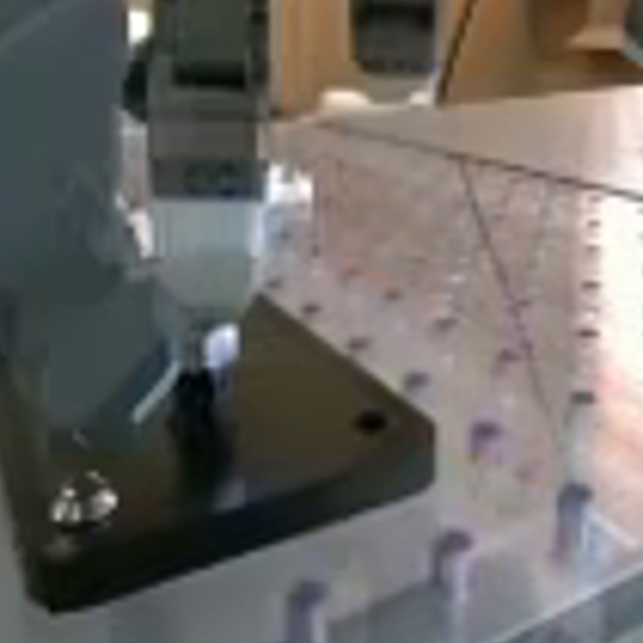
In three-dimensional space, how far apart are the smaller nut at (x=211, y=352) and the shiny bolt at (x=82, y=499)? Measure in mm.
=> 28 mm
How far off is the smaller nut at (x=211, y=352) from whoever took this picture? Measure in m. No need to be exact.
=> 0.14 m
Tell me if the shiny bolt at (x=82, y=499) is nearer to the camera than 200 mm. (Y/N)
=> Y
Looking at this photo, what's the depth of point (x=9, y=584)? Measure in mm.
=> 126 mm
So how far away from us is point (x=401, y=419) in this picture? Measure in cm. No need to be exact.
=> 15 cm
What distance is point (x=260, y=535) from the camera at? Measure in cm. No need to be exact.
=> 13 cm
